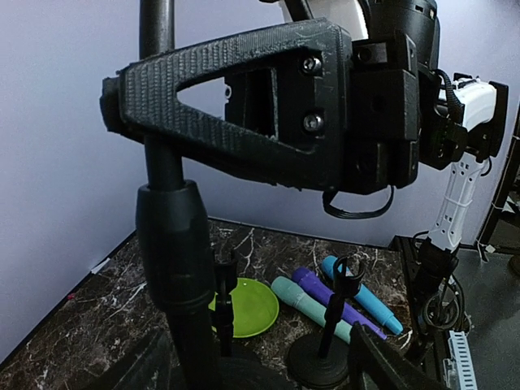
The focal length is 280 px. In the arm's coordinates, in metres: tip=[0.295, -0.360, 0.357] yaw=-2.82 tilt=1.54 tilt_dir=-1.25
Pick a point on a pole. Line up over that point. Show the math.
Pole: pixel (175, 244)
Going straight down, the gripper lands: below the picture
Error right in the picture ≈ -0.027 m
Error up in the picture ≈ 0.008 m
Picture right, in the arm's axes = (cos(yaw), sin(yaw)) = (cos(-2.82), sin(-2.82)) = (-0.949, -0.316)
Picture up, in the arm's axes = (-sin(yaw), cos(yaw)) = (0.316, -0.949)
Move = error right × picture right + error up × picture up = -0.027 × (-0.949, -0.316) + 0.008 × (0.316, -0.949) = (0.028, 0.001) m
Goal = tip + move = (0.295, -0.360) + (0.028, 0.001) = (0.323, -0.359) m
Length of the move = √(0.028² + 0.001²) = 0.028 m
Lined up already (within 0.02 m)? 0.028 ≥ 0.02, so no
